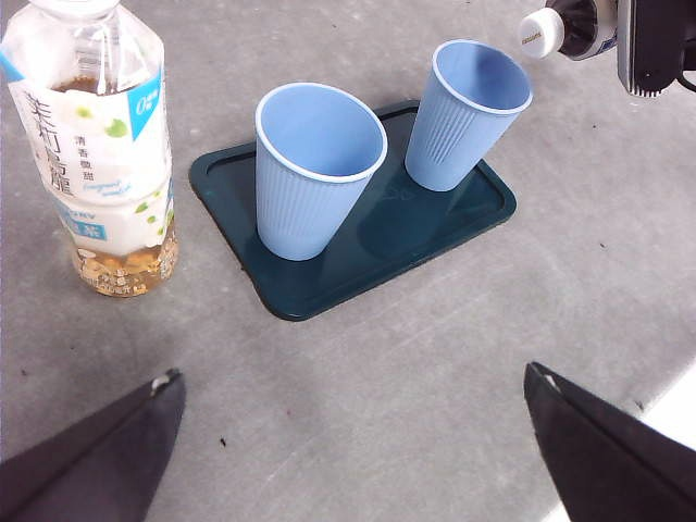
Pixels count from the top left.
Looking at this photo, what's the depth of the tray at pixel 359,256? 15.6 inches
